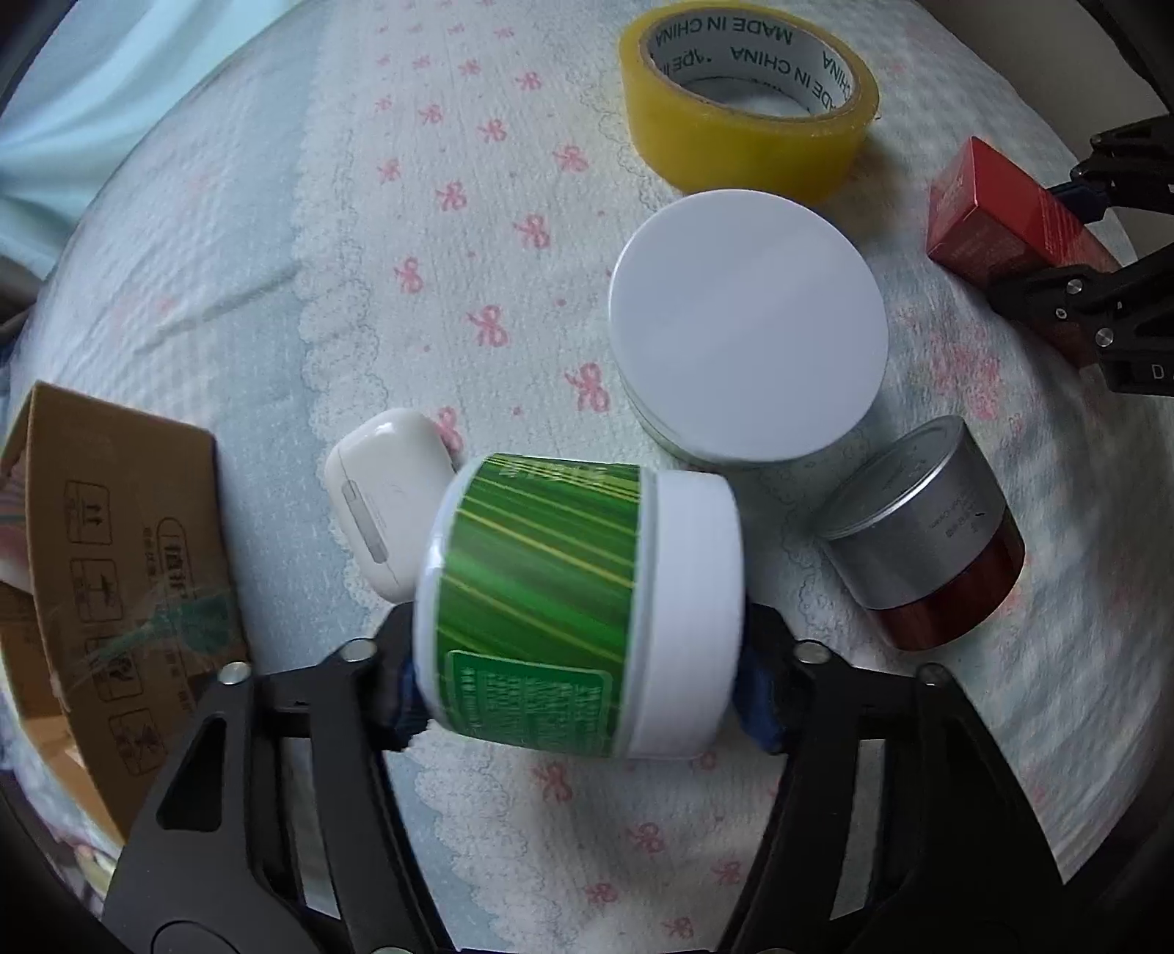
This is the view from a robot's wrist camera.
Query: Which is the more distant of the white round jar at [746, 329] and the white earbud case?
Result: The farther one is the white earbud case.
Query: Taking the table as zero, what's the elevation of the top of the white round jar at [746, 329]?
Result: It reaches 42 mm.
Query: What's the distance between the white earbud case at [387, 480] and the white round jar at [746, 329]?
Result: My estimate is 105 mm.
